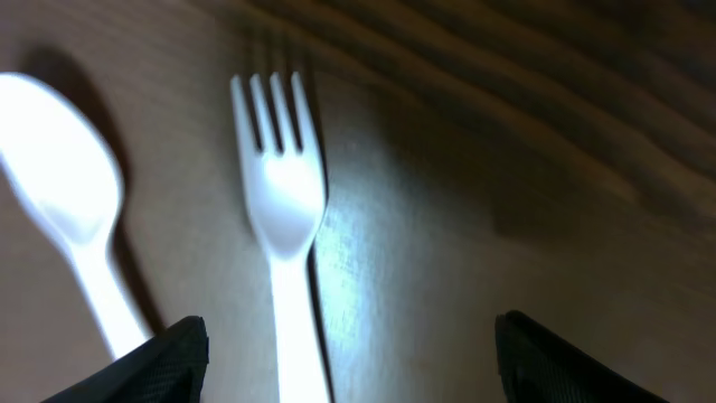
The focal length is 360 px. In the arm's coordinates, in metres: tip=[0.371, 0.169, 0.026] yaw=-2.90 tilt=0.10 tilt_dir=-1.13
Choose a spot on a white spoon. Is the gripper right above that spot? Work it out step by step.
White spoon: pixel (58, 162)
Where the gripper would land: (360, 260)
Gap right in the picture ≈ -0.094 m
Gap up in the picture ≈ 0.037 m
Picture right, in the arm's axes = (cos(yaw), sin(yaw)) = (cos(-2.90), sin(-2.90)) = (-0.971, -0.239)
Picture up, in the arm's axes = (-sin(yaw), cos(yaw)) = (0.239, -0.971)
Move = gap right × picture right + gap up × picture up = -0.094 × (-0.971, -0.239) + 0.037 × (0.239, -0.971) = (0.100, -0.013) m
Target = tip + move = (0.371, 0.169) + (0.100, -0.013) = (0.471, 0.156) m
Distance to move = √(0.100² + (-0.013)²) = 0.101 m
Lined up (within 0.02 m)? 0.101 ≥ 0.02, so no
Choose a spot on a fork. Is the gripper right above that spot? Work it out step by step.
Fork: pixel (284, 190)
Where the gripper would land: (360, 260)
Gap right in the picture ≈ -0.024 m
Gap up in the picture ≈ 0.027 m
Picture right, in the arm's axes = (cos(yaw), sin(yaw)) = (cos(-2.90), sin(-2.90)) = (-0.971, -0.239)
Picture up, in the arm's axes = (-sin(yaw), cos(yaw)) = (0.239, -0.971)
Move = gap right × picture right + gap up × picture up = -0.024 × (-0.971, -0.239) + 0.027 × (0.239, -0.971) = (0.030, -0.020) m
Target = tip + move = (0.371, 0.169) + (0.030, -0.020) = (0.401, 0.149) m
Distance to move = √(0.030² + (-0.020)²) = 0.036 m
Lined up (within 0.02 m)? 0.036 ≥ 0.02, so no
